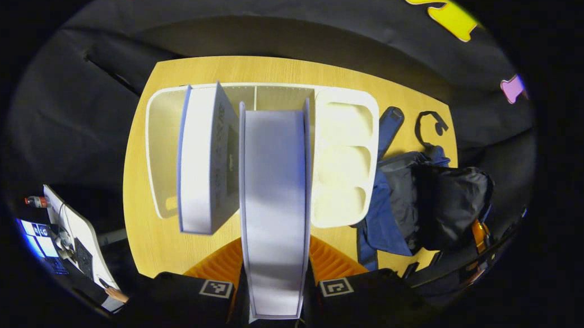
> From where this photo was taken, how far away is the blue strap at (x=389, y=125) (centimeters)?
44.8
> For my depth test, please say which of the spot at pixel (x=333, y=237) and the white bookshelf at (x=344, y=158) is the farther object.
spot at pixel (x=333, y=237)
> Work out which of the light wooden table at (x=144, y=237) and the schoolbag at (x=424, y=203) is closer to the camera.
light wooden table
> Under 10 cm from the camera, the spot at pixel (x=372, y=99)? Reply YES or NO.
NO.
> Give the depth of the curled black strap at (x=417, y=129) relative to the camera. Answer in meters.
0.479
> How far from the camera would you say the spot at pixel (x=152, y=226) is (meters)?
0.319
